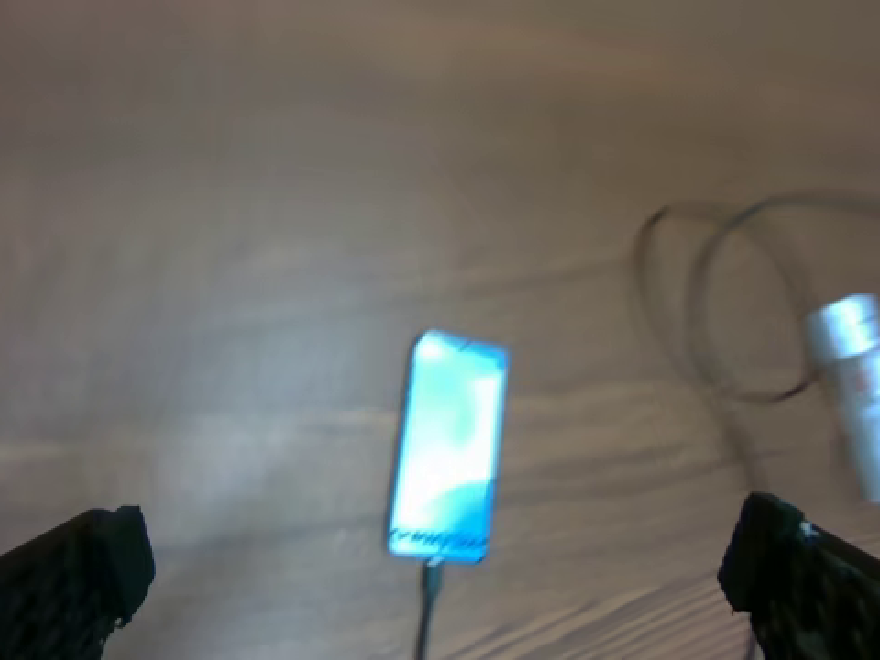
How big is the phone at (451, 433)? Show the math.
Actual size ~ 16.3 cm
Endpoints: (435, 558), (464, 338)
Apparent size = sqrt((464 - 435)**2 + (558 - 338)**2) = 222 px
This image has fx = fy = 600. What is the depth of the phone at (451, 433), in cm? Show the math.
Depth = focal length * actual size / apparent size = 600 * 16.3 / 222 = 44.1 cm
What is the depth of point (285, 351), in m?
0.417
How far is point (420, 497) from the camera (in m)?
0.422
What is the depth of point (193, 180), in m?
0.421
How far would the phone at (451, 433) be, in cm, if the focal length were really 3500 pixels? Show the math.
Depth = focal length * actual size / apparent size = 3500 * 16.3 / 222 = 257.0 cm
